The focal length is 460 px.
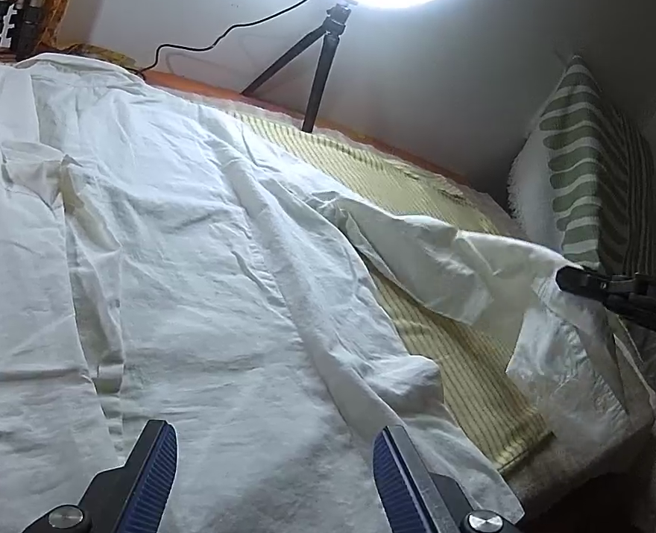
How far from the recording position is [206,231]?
31.8 centimetres

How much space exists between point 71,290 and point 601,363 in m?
0.345

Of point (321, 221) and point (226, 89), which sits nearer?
point (321, 221)

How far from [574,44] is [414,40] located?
1.450 ft

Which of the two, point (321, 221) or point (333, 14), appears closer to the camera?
point (321, 221)

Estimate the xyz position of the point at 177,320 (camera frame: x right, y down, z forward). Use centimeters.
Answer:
(-8.2, 2.9, 23.9)

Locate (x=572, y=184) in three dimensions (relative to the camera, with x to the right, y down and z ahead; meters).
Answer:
(0.515, -0.179, 0.855)

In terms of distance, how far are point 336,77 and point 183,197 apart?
475 mm

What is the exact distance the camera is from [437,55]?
751mm

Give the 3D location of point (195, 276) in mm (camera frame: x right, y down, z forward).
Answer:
(-83, 6, 280)

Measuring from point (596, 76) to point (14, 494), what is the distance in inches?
49.58

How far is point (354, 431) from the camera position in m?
0.244

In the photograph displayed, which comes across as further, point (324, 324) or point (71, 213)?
point (324, 324)

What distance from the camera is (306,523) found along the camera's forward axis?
0.610 feet

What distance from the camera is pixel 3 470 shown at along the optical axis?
12.2cm

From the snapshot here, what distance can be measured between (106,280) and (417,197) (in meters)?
0.496

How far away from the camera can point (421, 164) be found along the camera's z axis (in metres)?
0.870

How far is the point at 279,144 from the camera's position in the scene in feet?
1.788

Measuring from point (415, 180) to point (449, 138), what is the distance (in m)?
0.269

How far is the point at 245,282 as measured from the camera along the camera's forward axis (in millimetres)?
298

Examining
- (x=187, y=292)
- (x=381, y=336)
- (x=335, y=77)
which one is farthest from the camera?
(x=335, y=77)

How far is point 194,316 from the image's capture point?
250 mm

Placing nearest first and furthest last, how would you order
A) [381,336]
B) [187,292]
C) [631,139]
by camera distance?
[187,292] → [381,336] → [631,139]
